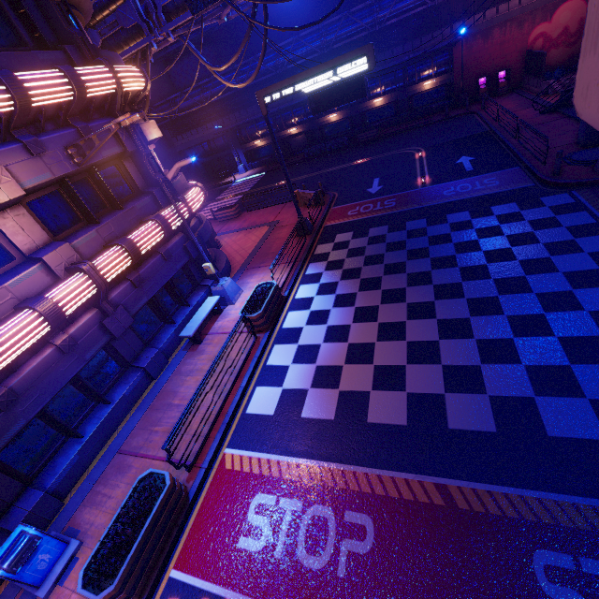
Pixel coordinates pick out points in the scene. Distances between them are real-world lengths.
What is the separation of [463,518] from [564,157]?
17.3 metres

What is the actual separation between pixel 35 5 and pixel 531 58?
34.3m

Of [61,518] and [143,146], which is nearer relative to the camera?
[61,518]

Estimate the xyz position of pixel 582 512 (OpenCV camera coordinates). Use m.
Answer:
(4.79, 3.60, 5.07)

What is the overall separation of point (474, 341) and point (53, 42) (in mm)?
15863

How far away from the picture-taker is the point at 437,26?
27.5 m

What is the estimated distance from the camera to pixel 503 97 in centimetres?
2745

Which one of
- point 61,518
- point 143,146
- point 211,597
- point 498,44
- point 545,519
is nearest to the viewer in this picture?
point 545,519

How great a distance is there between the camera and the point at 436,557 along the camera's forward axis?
5.21 metres

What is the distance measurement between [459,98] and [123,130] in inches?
1266

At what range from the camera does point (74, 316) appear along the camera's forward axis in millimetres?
8703

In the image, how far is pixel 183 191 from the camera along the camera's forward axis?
13812mm

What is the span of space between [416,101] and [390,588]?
38922 millimetres

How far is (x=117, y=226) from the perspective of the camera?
416 inches

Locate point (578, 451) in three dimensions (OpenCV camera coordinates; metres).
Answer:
(5.34, 2.91, 5.72)

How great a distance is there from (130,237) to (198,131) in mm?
35906

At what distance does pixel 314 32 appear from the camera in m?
30.5

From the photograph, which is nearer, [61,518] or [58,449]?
[61,518]

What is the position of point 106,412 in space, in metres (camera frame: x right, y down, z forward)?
(-6.28, 3.66, 9.73)

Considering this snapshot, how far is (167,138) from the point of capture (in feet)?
137

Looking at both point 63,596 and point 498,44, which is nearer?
point 63,596

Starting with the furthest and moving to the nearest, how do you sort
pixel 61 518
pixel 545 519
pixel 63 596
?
pixel 61 518
pixel 63 596
pixel 545 519

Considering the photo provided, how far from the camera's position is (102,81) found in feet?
31.6
